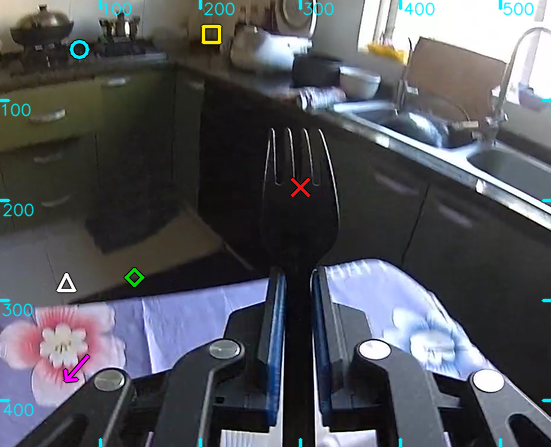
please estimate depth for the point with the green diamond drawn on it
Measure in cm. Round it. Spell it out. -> one hundred forty-seven centimetres
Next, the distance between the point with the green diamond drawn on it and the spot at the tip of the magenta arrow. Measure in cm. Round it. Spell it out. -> one hundred twenty centimetres
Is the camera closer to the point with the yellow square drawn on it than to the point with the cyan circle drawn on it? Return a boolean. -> false
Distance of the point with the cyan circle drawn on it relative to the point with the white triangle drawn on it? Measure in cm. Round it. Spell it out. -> one hundred ten centimetres
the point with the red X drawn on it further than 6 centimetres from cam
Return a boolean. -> true
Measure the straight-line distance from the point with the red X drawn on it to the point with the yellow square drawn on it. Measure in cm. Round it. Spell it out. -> two hundred twenty-seven centimetres
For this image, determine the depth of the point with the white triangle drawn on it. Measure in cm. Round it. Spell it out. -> one hundred thirty-five centimetres
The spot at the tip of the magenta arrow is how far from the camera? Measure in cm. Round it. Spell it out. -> thirty-three centimetres
